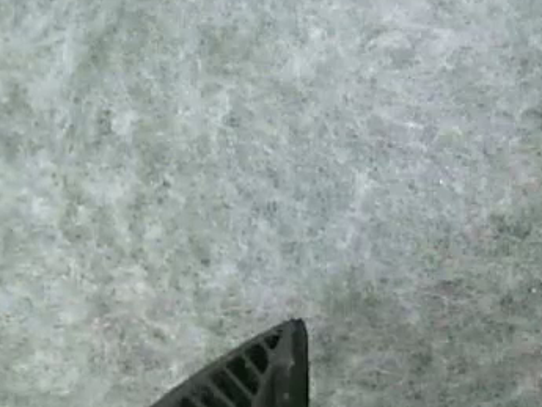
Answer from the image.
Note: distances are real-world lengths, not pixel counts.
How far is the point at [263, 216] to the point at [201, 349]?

Around 0.031 m, point to point.

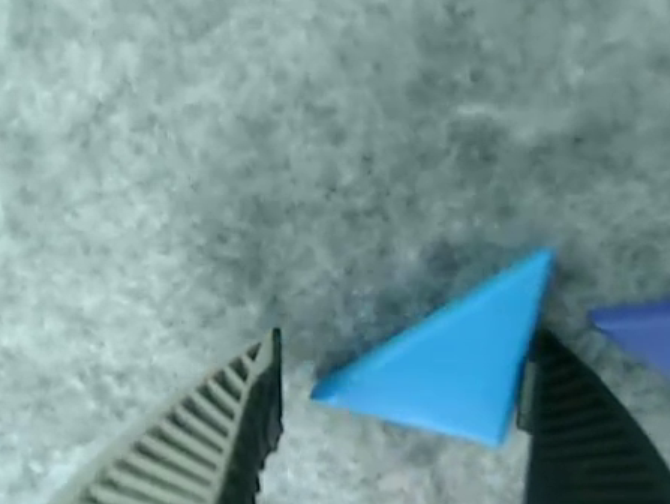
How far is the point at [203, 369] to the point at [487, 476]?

Around 0.056 m, point to point.

